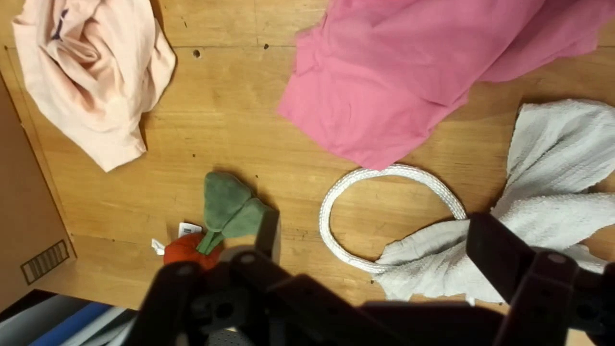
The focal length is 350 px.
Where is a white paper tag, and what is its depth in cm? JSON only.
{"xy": [189, 228], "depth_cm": 52.7}
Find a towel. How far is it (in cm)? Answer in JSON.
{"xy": [97, 56], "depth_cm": 40.5}
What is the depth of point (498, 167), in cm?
38.1
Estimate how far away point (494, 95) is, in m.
0.35
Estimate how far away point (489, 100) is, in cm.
35.8
